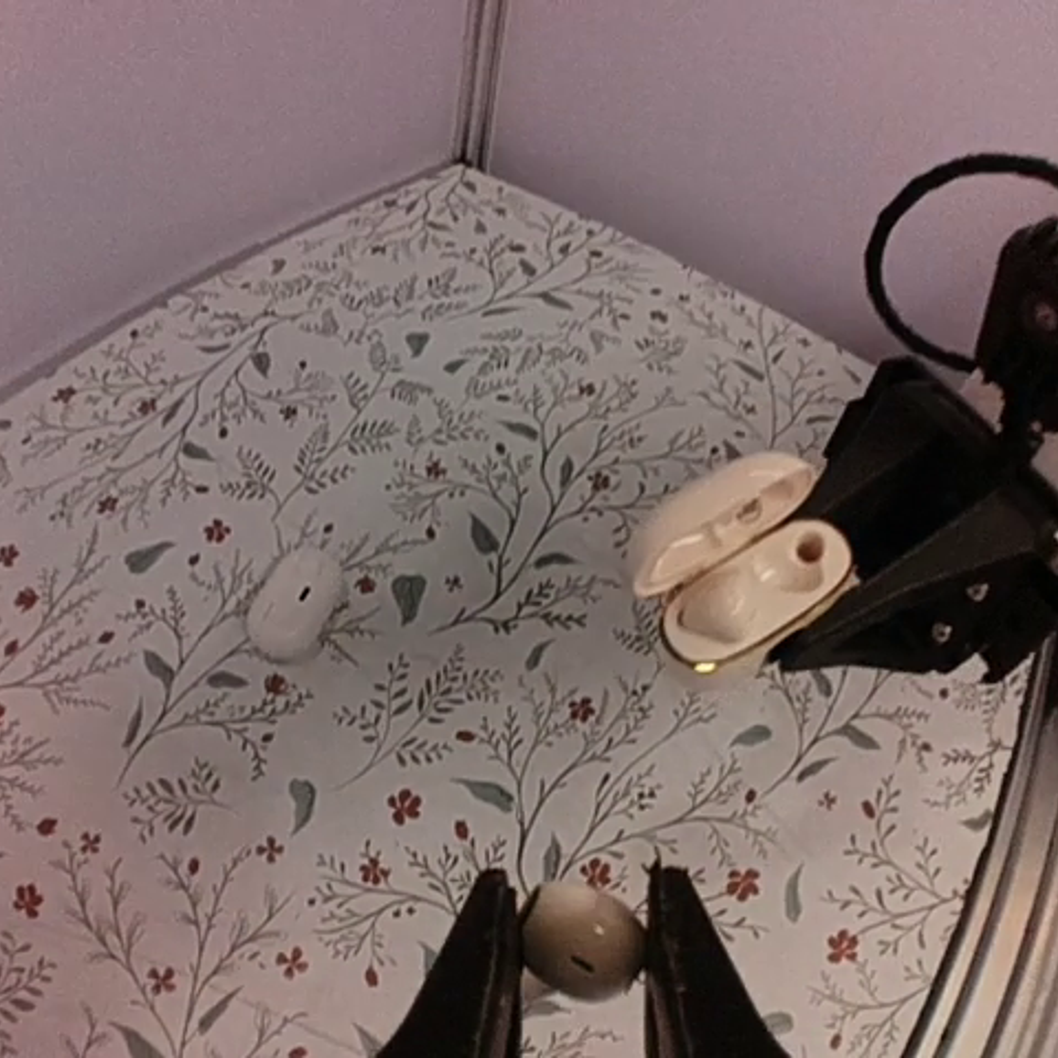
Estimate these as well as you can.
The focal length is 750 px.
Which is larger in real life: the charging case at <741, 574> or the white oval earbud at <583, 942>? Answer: charging case
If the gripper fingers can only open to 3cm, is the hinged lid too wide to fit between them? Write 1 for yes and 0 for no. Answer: 0
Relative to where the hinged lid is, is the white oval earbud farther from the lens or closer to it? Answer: closer
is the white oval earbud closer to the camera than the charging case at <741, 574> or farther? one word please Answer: closer
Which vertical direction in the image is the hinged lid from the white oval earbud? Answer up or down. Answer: up
